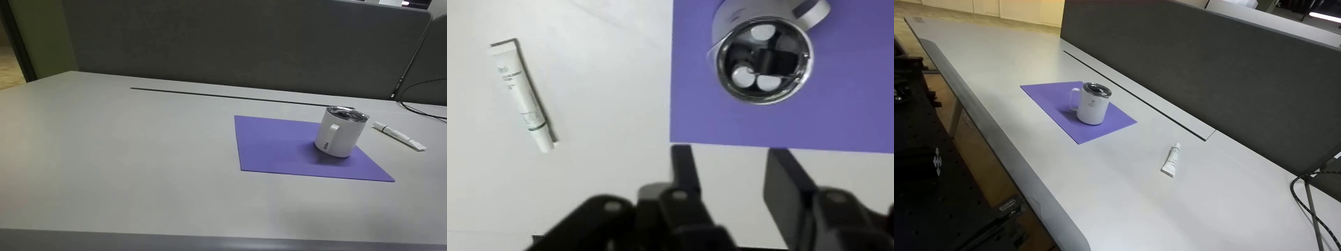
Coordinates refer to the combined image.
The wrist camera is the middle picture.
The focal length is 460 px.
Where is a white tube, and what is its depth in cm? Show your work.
Location: (521, 97)
Edge pixels: (502, 41), (549, 151)
Size in pixels = √((549 - 502)² + (151 - 41)²) = 120 px
Actual size ≈ 14.4 cm
Distance = focal length × actual size / size in pixels = 460 × 14.4 / 120 = 55.2 cm
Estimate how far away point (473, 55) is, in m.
0.538
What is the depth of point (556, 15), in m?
0.505
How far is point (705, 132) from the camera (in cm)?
56.4
